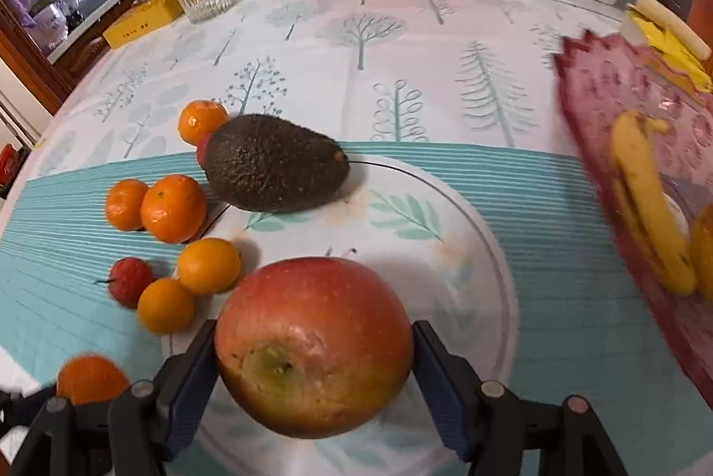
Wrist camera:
> Before grasping, the arm should get the red apple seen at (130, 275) into the image centre. Should the camera yaw left or right?
left
> Suppose the dark avocado leans over sideways onto the red apple. Which side of the dark avocado should be propped, left or right, camera's view?
left
> Reading the image line by line, starting at the top like a page of text, which of the dark avocado or the red apple comes later?
the red apple
> A person stands in front of the camera, facing it. Which of their hands, right or left, is farther from the orange seen at (174, 208)?
left
> Rotating the picture 90 degrees counterclockwise, which would sit farther left, the red apple or the dark avocado?
the dark avocado
